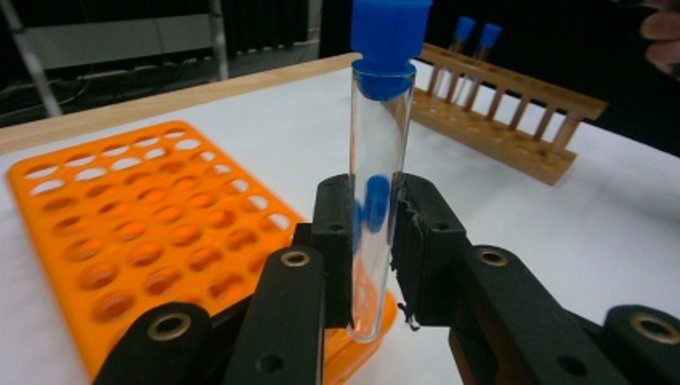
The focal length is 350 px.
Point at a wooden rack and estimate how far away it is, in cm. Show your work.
Location: (541, 158)
Opposite edges: (487, 155), (515, 73)
Apparent size = sqrt((515 - 487)^2 + (155 - 73)^2) = 87 px
True size ≈ 9.1 cm
Depth = focal length * true size / apparent size = 350 * 9.1 / 87 = 36.6 cm
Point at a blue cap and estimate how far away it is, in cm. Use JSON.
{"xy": [491, 31], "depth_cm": 36.0}
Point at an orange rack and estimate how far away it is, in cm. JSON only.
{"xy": [156, 225], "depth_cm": 20.1}
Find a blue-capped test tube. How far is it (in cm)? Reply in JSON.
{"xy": [388, 20], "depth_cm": 6.0}
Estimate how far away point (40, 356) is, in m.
0.18
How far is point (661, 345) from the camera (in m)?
0.05
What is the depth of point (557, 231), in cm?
30.8
